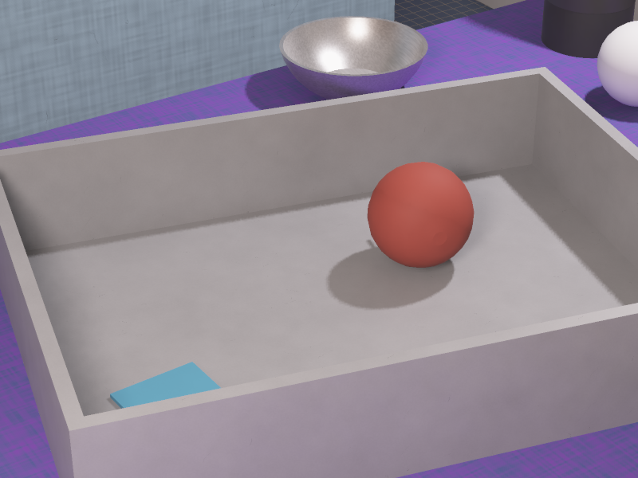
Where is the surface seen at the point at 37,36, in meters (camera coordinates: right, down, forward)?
(-0.267, -0.192, 1.438)

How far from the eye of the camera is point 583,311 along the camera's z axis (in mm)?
937

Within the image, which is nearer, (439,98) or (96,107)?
(439,98)

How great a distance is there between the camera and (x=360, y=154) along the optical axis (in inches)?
41.31

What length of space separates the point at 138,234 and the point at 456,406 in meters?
0.308

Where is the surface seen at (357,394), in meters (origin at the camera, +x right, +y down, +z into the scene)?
(0.020, 0.079, 0.769)

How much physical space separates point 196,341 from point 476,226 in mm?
225

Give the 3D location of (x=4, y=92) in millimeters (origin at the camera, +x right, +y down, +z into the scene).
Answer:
(-299, -139, 1444)

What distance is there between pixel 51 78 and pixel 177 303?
0.582 m

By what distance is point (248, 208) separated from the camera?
104.1 centimetres

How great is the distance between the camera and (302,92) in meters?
1.215

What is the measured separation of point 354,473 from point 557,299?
0.718ft

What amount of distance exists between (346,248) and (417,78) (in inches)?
11.01

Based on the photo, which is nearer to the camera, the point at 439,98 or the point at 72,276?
the point at 72,276

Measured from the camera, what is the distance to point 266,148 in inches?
40.24

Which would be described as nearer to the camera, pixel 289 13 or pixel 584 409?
pixel 584 409

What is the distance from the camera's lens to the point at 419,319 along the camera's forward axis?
93.0 cm

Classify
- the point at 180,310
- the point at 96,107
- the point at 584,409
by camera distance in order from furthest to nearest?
the point at 96,107 > the point at 180,310 > the point at 584,409

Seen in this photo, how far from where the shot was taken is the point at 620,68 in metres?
1.155

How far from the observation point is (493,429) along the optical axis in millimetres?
813

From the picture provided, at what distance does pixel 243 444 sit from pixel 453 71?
565mm

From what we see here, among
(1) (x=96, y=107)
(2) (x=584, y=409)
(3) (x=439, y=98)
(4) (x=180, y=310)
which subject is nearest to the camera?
(2) (x=584, y=409)

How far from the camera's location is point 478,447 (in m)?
0.815
